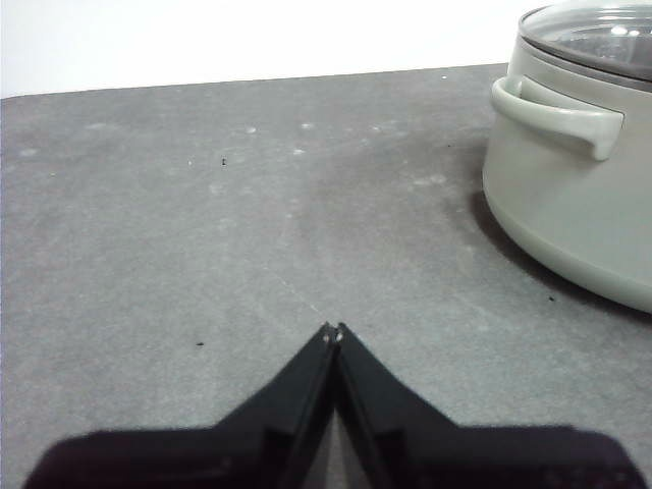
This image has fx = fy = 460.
how far pixel (556,94) from pixel (175,93)
[mm]
Answer:
552 mm
Where along the depth axis is pixel (143,211), counting from the camera (mm)?
Answer:
397 mm
I want to know how far pixel (43,448) is from pixel (336,171). [mm]
Answer:
319 mm
Tell me the distance from the viewpoint to pixel (442,209). [mm]
Answer:
389 mm
Tell me the distance from the viewpoint to pixel (522,108). [mm]
Answer:
235 mm
So which is further, pixel (175,93) or pixel (556,94)?
Answer:
pixel (175,93)
